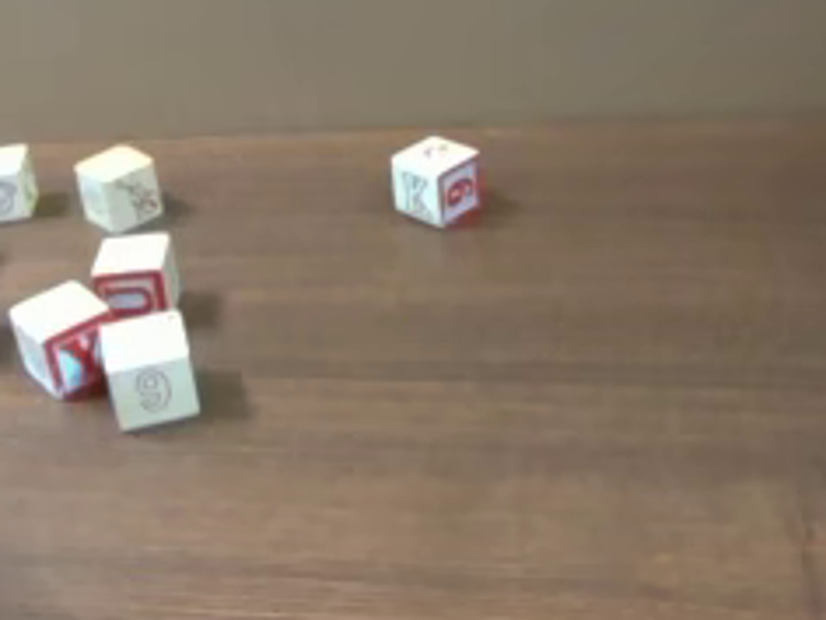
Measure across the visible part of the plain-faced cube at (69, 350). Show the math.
Physical size ≈ 4.3 cm
Edge pixels: (52, 294), (84, 397)
Size in pixels = √((84 - 52)² + (397 - 294)²) = 108 px
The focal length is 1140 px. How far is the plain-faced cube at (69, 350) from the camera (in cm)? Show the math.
Distance from the camera = focal length × physical size / size in pixels = 1140 × 4.3 / 108 = 45.4 cm
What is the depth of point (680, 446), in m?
0.381
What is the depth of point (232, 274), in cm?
51.5
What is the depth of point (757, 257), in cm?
48.2
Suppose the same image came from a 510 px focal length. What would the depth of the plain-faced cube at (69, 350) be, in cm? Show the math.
Distance from the camera = focal length × physical size / size in pixels = 510 × 4.3 / 108 = 20.3 cm
